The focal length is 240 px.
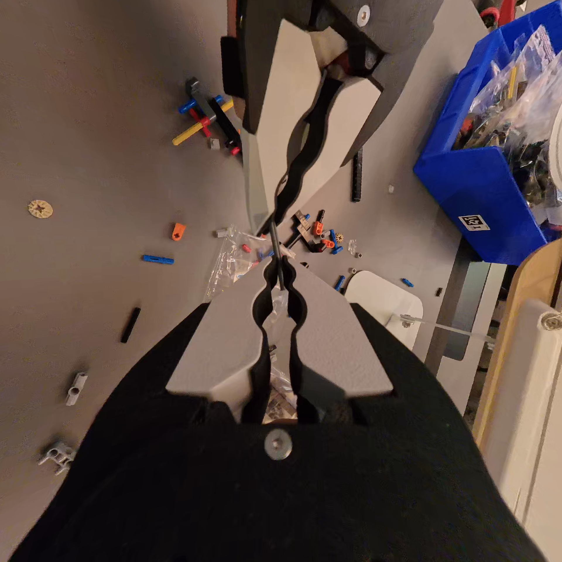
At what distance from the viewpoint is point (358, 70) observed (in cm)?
12.0

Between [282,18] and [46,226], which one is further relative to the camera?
[46,226]

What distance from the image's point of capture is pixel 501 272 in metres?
0.491

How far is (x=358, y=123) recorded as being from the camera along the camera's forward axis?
0.429ft

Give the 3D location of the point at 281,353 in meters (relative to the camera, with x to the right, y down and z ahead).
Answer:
(0.000, 0.084, 0.276)

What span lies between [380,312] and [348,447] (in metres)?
0.317

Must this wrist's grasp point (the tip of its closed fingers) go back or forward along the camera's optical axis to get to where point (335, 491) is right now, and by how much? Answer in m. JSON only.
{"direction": "back", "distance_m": 0.109}

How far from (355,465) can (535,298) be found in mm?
225

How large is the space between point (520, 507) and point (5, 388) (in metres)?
0.373

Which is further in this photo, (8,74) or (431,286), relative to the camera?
(431,286)

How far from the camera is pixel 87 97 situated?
17.7cm

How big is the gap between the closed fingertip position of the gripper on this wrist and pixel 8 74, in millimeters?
222

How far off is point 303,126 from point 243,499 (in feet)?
0.575

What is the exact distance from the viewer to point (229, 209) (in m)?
0.233

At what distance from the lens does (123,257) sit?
0.198m

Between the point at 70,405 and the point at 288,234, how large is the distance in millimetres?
242

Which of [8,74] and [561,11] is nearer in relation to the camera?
[8,74]

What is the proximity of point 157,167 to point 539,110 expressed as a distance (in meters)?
0.427

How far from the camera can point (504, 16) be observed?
1.311 feet

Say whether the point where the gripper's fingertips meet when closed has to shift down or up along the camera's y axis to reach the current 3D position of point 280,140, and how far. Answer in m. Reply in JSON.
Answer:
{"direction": "up", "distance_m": 0.056}

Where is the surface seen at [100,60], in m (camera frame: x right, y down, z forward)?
(-0.137, -0.167, 0.178)

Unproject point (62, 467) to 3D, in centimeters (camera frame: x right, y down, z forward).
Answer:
(-17.4, 14.8, 18.7)

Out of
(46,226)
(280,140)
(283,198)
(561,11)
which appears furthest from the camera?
(561,11)

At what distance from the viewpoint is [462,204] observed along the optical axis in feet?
1.142

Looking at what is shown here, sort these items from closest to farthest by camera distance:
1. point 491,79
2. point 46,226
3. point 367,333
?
point 367,333
point 46,226
point 491,79

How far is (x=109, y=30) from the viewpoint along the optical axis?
17.9 centimetres

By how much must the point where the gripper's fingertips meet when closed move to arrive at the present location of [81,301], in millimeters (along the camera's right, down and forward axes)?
(-160, 31, 36)
